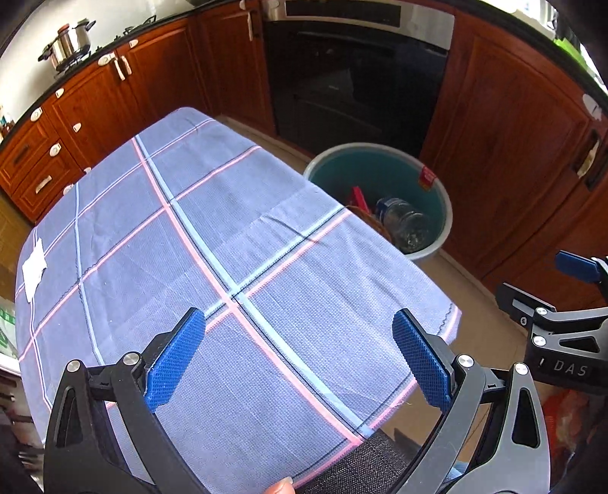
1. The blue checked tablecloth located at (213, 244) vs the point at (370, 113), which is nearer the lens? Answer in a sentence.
The blue checked tablecloth located at (213, 244) sits closer.
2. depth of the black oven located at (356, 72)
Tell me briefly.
Somewhere near 0.462m.
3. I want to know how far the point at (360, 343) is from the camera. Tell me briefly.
Depth: 0.155m.
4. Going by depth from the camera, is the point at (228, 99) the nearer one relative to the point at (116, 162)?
no
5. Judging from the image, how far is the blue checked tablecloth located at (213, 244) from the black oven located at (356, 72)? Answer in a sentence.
That's roughly 0.558m.
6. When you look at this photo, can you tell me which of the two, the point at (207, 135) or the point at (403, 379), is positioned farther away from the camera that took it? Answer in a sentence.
The point at (207, 135) is the farther one.
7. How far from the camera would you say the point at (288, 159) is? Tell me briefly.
Estimated at 0.938m.
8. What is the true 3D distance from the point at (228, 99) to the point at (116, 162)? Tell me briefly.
0.891m or so.
